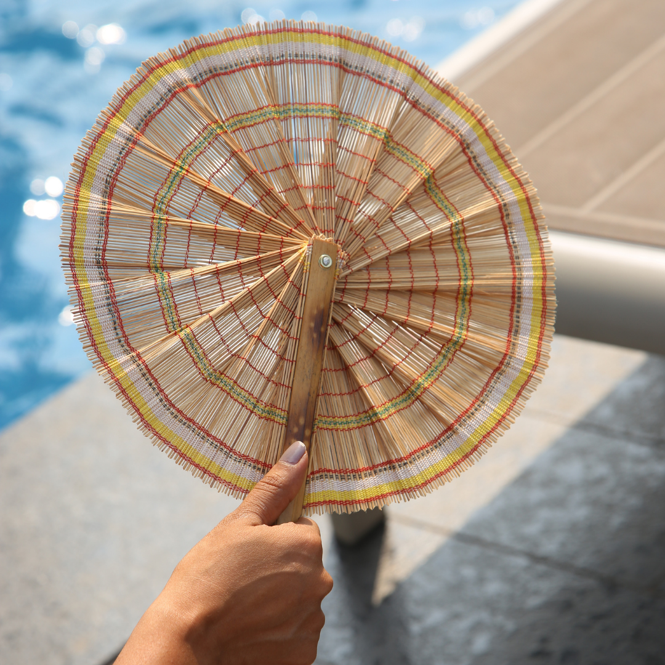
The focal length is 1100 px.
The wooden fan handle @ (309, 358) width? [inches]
0.5 in
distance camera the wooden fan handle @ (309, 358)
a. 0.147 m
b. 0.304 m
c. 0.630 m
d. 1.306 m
c
